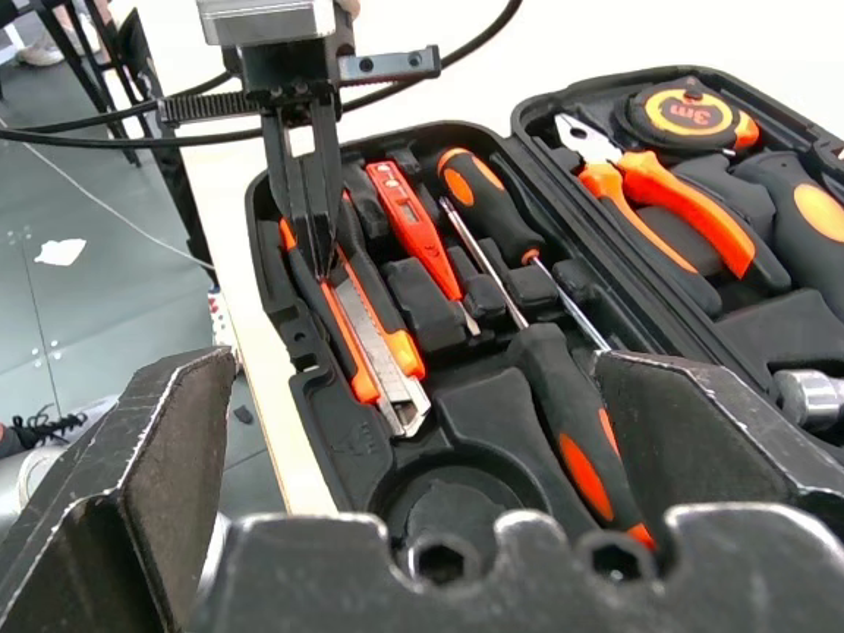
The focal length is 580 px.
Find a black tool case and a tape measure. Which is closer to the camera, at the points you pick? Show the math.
Black tool case: pixel (479, 460), depth ≈ 20.3 cm
Tape measure: pixel (679, 116), depth ≈ 30.6 cm
Depths: 20.3 < 30.6
Answer: black tool case
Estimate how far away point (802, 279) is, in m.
0.240
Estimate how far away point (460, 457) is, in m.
0.206
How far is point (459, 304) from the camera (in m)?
0.247
